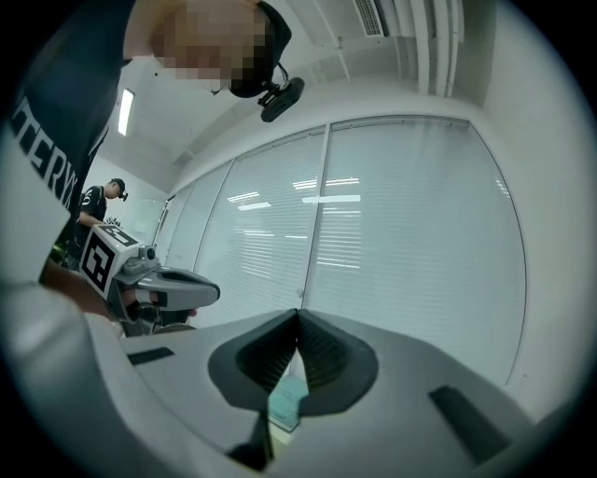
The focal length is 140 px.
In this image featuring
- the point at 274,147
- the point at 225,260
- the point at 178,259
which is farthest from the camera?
the point at 178,259

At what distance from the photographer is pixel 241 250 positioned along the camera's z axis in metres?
0.875

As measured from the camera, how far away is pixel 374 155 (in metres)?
0.669

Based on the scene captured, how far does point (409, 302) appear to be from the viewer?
422 mm

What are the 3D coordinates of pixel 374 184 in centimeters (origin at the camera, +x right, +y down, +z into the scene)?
(37.1, -26.7, 62.4)

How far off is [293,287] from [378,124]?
3.753 feet

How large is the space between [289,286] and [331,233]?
319 mm

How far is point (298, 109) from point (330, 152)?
0.903 meters

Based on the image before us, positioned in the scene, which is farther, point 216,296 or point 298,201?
point 298,201

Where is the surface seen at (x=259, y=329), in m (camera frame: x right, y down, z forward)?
(-0.023, 0.053, 0.072)

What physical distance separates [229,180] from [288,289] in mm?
1203

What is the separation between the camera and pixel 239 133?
5.318 feet

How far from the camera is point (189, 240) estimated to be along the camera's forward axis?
51.05 inches

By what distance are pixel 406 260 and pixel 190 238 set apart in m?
1.784

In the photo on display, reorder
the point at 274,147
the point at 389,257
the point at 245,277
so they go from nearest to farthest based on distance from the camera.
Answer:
the point at 389,257 → the point at 245,277 → the point at 274,147

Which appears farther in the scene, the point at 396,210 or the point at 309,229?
the point at 309,229

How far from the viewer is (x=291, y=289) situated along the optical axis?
25.39 inches

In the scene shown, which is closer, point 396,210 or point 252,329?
point 252,329

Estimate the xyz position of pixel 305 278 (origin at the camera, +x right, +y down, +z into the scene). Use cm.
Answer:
(2.8, 18.5, 63.2)

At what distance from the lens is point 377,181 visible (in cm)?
62.1

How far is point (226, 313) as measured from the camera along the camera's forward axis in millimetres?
777

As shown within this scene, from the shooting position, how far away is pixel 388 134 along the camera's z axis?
0.665 m

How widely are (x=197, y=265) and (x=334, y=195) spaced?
124.4 cm
